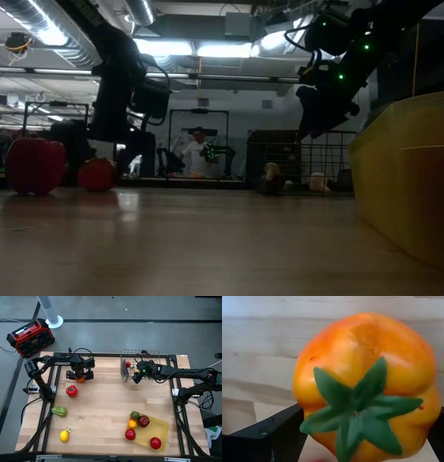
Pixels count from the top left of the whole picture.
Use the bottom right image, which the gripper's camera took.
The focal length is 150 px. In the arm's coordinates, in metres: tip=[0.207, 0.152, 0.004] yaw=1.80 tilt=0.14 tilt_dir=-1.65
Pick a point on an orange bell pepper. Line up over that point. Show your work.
Orange bell pepper: at (369, 382)
Where the gripper would land: (360, 405)
Offset right in the picture ≈ 0.005 m
Offset up in the picture ≈ 0.031 m
Picture right, in the arm's axes = (cos(yaw), sin(yaw)) = (cos(1.80), sin(1.80)) = (-0.227, 0.974)
Picture up, in the arm's axes = (-sin(yaw), cos(yaw)) = (-0.974, -0.227)
Move = offset right × picture right + offset up × picture up = 0.005 × (-0.227, 0.974) + 0.031 × (-0.974, -0.227) = (-0.031, -0.002) m
Goal = tip + move = (0.207, 0.152) + (-0.031, -0.002) = (0.176, 0.150) m
Distance to move = √((-0.031)² + (-0.002)²) = 0.031 m
Lined up to begin with (within 0.02 m)? 0.031 ≥ 0.02, so no
